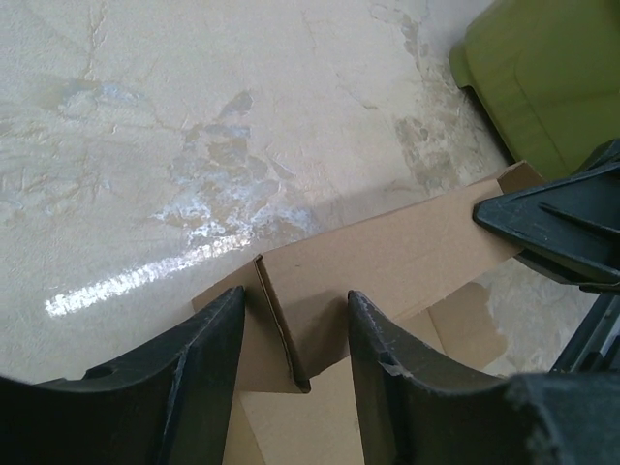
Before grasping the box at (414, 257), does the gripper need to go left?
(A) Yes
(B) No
B
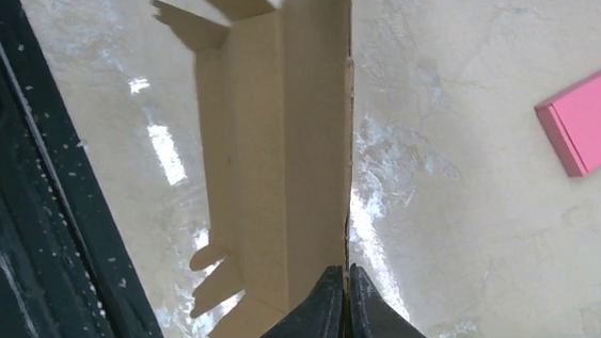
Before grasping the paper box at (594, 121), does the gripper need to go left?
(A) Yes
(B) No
B
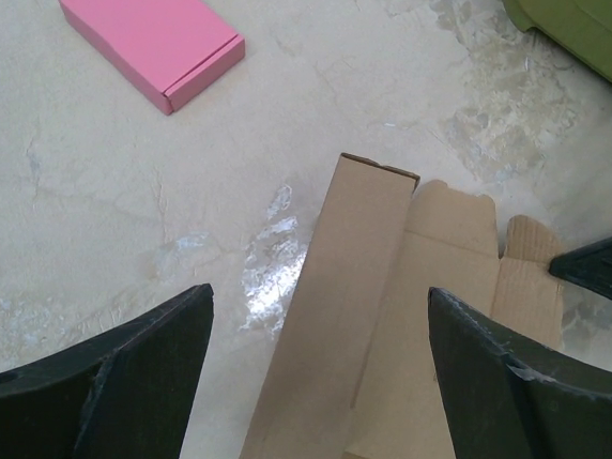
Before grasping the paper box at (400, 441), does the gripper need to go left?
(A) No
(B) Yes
A
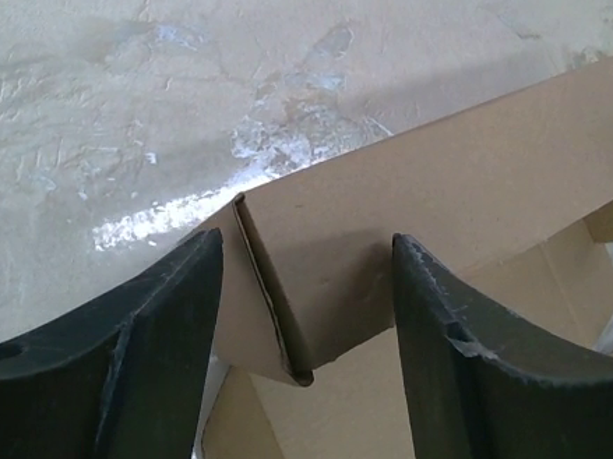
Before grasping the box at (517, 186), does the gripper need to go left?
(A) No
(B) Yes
A
